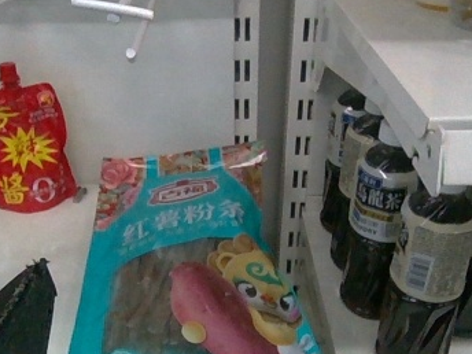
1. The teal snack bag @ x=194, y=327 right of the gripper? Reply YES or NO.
NO.
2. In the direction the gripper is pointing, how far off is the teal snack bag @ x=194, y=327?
22.6 cm.
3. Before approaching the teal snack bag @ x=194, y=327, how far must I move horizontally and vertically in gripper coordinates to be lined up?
Left by 3.2 cm, down by 25.7 cm.
